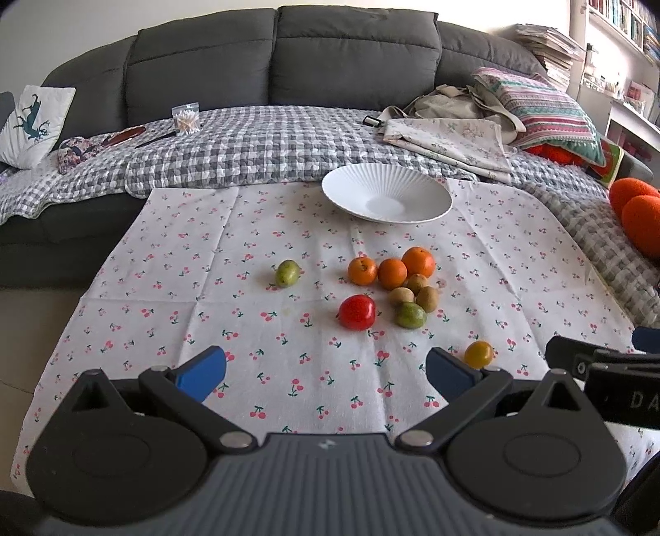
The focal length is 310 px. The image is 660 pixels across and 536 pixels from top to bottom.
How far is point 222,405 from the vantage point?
0.247 meters

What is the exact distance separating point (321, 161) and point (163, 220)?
0.312 metres

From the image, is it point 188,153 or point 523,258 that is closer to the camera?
point 523,258

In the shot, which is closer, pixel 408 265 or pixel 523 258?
pixel 408 265

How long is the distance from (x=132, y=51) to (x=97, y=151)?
525 millimetres

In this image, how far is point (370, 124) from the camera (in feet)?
2.431

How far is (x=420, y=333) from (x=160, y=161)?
578 mm

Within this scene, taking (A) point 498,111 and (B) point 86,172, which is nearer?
(B) point 86,172

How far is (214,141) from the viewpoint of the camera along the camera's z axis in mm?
566

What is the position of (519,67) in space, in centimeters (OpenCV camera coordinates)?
(77.3, -84.0, 82.6)

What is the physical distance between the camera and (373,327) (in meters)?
0.318

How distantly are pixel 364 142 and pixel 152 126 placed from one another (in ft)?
2.474

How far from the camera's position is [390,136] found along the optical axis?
1.938 feet

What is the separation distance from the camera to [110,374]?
0.255 meters

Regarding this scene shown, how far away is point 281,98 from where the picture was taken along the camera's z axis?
0.916 metres

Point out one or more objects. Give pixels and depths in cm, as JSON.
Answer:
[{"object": "cherry-print cloth", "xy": [256, 230], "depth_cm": 44.9}, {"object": "empty white ribbed bowl", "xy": [387, 198], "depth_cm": 52.1}, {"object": "red tomato", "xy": [357, 311], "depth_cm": 30.4}, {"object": "lone green fruit", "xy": [287, 272], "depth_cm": 35.3}, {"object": "grey checked blanket", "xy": [248, 149], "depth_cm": 55.5}]

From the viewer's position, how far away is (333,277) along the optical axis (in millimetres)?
372

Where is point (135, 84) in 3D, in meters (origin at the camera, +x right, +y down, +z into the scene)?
(-0.718, -0.727, 0.824)
